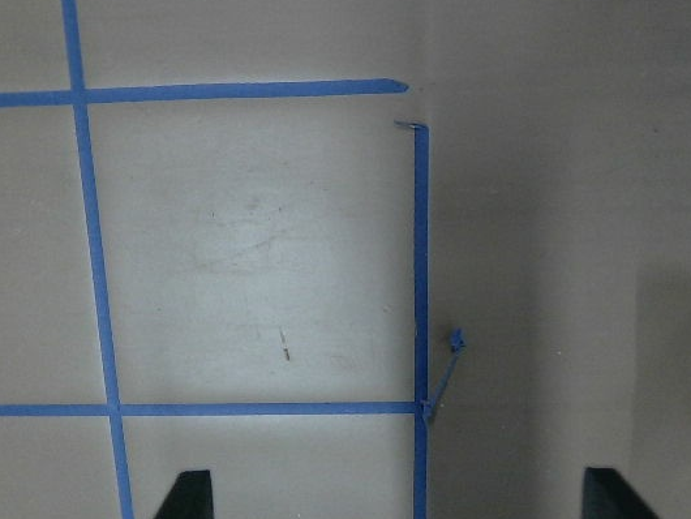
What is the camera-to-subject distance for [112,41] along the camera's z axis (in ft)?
1.385

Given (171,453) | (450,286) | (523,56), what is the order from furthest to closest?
(171,453), (450,286), (523,56)

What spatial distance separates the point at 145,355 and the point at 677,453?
0.416 m

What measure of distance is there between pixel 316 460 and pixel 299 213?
7.76 inches

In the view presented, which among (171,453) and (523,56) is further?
(171,453)

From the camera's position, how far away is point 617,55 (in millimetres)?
405

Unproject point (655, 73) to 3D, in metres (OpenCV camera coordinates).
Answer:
(0.209, -0.126, 0.406)

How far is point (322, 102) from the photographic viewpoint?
42.3 centimetres

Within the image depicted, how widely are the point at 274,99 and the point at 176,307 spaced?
0.170m

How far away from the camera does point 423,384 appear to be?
460mm

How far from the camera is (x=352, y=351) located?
458mm

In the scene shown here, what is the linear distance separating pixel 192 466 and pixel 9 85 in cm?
31.5

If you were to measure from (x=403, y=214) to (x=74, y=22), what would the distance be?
0.864 ft

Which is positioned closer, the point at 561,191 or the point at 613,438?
the point at 561,191

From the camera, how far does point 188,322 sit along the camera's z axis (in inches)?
18.13

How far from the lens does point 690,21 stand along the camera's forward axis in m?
0.398

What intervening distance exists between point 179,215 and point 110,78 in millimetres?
106

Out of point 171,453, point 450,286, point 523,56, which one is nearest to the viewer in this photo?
point 523,56

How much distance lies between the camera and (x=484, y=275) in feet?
1.445

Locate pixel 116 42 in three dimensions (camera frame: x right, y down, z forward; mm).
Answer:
(-158, -150, 422)

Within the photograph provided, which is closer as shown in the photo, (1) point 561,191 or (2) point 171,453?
(1) point 561,191

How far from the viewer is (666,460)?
46.1 centimetres

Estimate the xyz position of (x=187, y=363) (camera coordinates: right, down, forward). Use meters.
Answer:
(-0.122, 0.080, 0.467)
